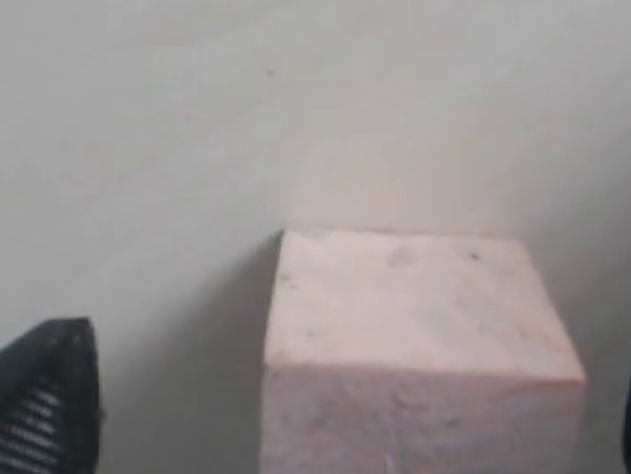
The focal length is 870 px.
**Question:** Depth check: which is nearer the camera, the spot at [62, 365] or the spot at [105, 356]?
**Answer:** the spot at [62, 365]

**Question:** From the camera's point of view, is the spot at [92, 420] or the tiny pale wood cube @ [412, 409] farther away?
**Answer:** the spot at [92, 420]

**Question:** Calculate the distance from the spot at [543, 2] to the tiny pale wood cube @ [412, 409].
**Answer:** 0.060 m

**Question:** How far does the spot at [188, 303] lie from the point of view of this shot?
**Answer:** 0.141 m

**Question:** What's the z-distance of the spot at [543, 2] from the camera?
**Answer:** 0.121 m

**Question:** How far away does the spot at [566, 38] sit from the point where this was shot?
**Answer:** 0.123 m

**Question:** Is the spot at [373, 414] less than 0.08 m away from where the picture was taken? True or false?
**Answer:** false

